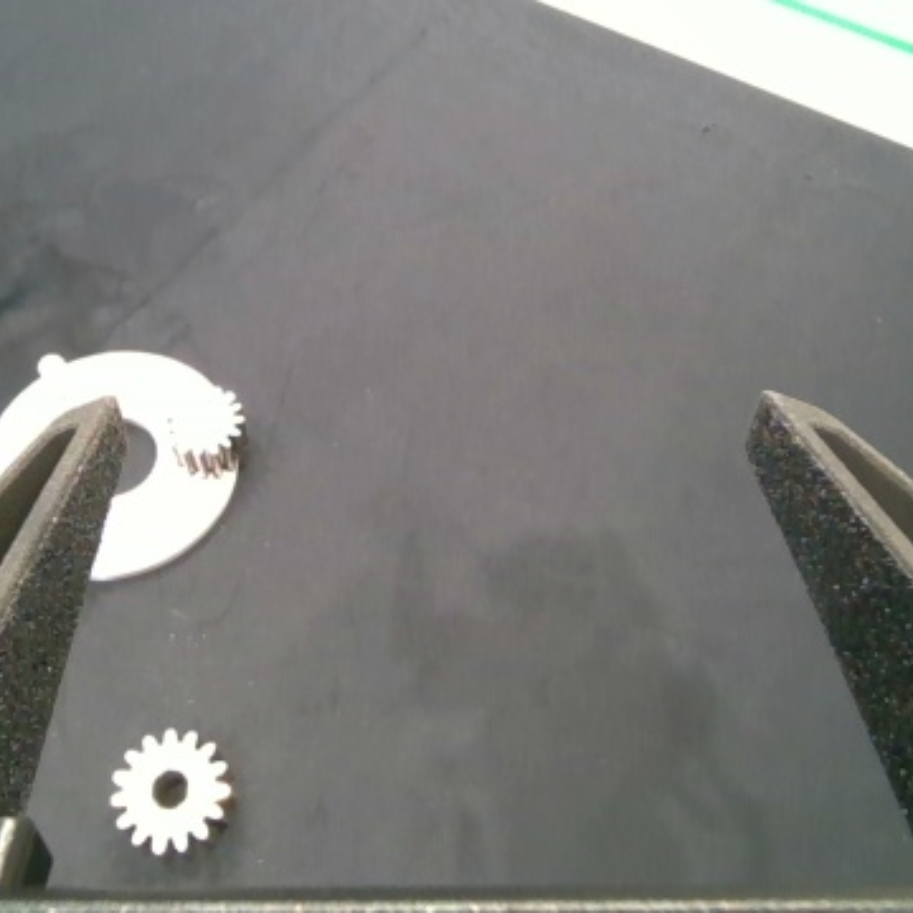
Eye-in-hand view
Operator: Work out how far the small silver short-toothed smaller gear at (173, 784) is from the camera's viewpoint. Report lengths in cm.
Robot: Around 37.0 centimeters
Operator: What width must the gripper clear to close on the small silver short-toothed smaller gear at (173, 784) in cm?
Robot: Around 5.0 centimeters
